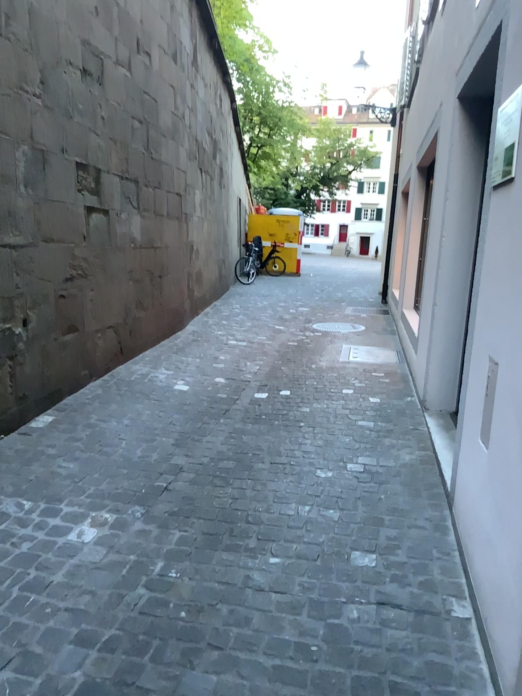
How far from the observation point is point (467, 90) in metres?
2.77

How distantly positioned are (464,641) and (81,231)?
140 inches

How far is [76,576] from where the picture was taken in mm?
2145

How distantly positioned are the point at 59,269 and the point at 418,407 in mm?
2681

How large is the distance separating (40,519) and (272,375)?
8.81 feet

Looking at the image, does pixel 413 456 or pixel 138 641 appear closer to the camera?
pixel 138 641

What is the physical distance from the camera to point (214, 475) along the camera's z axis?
300 centimetres

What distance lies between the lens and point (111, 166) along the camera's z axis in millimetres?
4742

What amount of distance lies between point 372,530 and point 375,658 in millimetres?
747

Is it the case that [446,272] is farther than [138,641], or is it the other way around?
[446,272]

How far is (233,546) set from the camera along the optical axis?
7.72ft

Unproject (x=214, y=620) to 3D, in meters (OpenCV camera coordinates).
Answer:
(-0.15, 0.93, 1.92)

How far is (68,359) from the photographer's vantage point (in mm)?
4094

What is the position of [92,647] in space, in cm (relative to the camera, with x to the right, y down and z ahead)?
(-52, 95, 179)

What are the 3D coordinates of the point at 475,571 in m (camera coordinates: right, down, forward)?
(0.71, 0.76, 1.89)

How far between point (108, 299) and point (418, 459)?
2.82 m

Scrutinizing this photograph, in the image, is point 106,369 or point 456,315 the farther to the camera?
point 106,369

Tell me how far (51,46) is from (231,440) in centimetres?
277

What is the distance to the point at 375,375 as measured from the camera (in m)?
4.96

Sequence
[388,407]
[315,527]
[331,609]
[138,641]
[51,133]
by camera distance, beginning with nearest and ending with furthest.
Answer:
[138,641]
[331,609]
[315,527]
[51,133]
[388,407]

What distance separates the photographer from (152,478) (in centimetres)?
294

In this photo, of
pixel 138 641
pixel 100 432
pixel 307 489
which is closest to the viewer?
pixel 138 641

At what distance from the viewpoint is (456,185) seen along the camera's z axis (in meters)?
3.34
